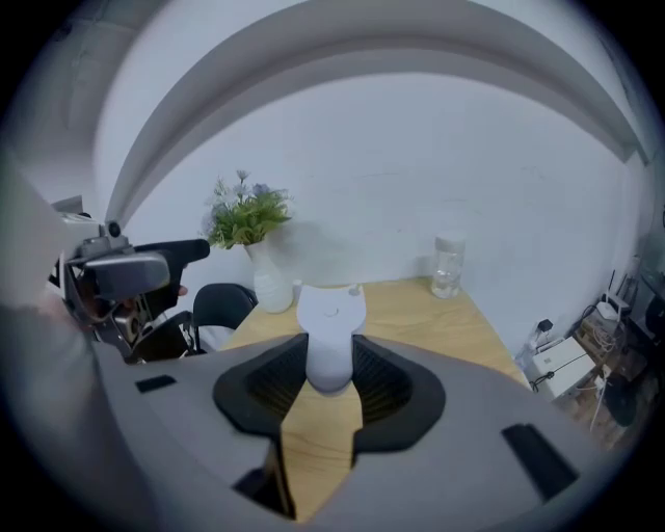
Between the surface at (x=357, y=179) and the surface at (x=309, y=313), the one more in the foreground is the surface at (x=309, y=313).
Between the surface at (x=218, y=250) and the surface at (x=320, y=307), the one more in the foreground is the surface at (x=320, y=307).
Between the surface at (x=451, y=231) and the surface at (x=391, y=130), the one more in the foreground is the surface at (x=391, y=130).
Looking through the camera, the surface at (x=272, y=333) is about 35 centimetres away.
